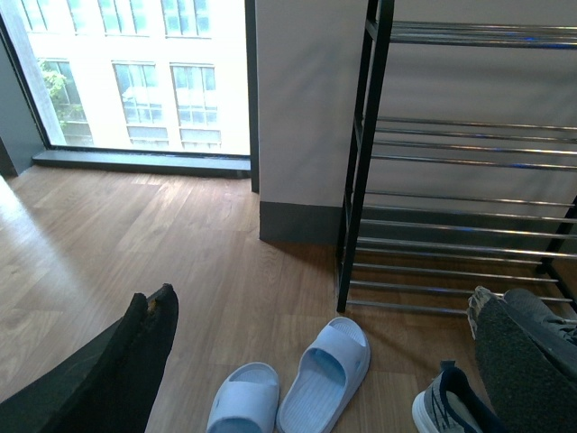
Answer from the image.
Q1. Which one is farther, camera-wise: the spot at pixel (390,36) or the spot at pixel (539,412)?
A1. The spot at pixel (390,36).

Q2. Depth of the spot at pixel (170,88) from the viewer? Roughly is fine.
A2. 126 cm.

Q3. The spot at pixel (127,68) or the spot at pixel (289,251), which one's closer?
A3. The spot at pixel (289,251).

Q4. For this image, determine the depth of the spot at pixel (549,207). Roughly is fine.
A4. 78 cm.

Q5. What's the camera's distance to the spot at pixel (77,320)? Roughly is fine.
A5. 71 cm.

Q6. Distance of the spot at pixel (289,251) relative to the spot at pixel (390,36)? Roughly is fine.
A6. 55 cm.

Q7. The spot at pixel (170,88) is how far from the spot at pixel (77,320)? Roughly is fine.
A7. 86 cm.

